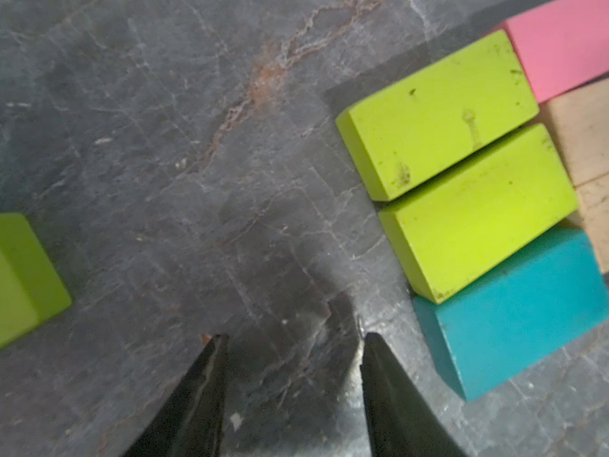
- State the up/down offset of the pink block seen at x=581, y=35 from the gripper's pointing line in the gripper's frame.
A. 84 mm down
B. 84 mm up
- B
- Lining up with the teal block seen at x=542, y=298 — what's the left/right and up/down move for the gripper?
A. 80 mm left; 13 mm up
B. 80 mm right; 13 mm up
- B
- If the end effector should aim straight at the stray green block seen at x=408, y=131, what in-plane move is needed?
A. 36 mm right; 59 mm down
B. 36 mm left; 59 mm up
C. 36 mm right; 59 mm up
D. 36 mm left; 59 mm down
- C
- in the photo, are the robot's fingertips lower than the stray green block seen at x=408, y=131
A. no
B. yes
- B
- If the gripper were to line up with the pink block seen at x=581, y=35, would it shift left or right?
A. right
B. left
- A
